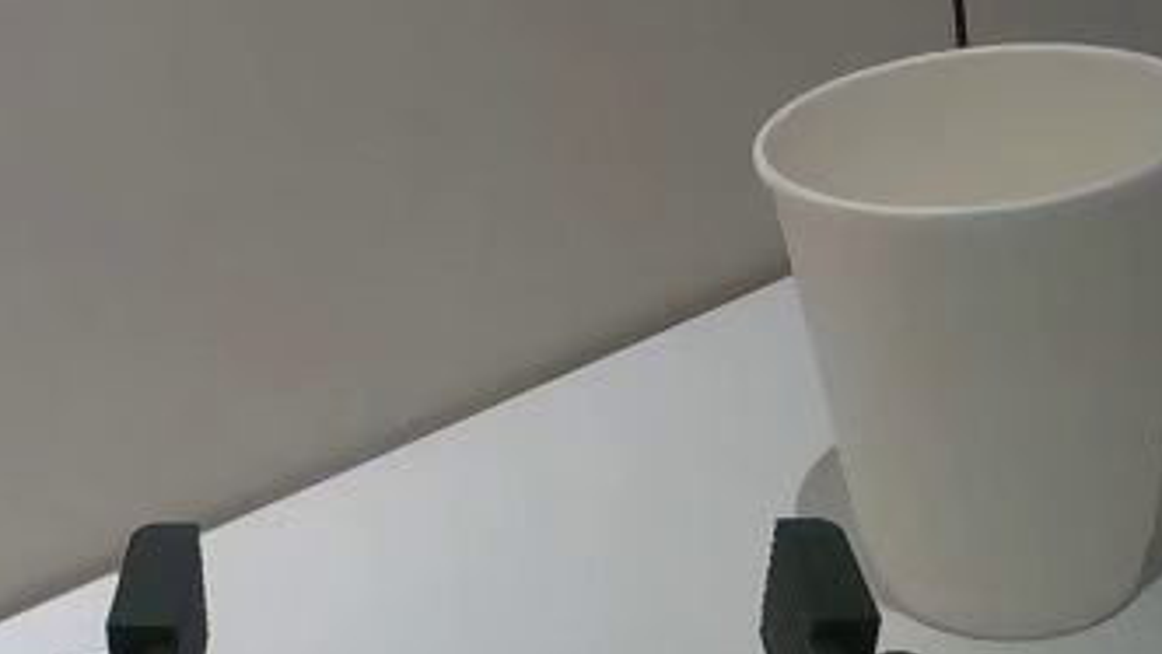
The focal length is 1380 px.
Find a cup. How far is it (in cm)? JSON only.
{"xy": [995, 330], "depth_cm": 25.9}
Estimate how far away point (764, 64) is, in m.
0.46
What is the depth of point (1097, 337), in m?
0.26
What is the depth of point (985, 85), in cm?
31.6
